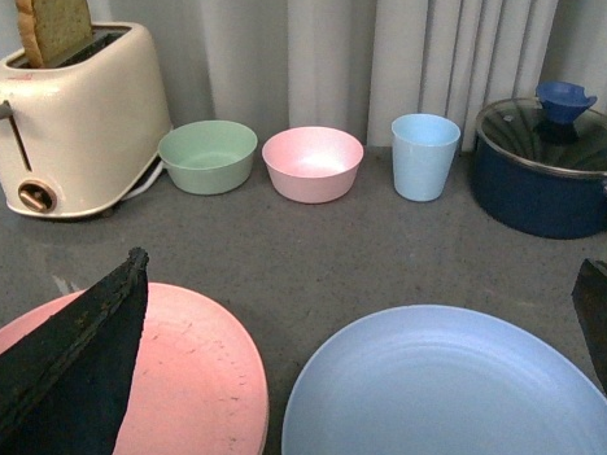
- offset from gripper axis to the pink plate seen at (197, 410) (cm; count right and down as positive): (-8.9, 26.0)
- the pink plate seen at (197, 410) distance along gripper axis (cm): 14.5
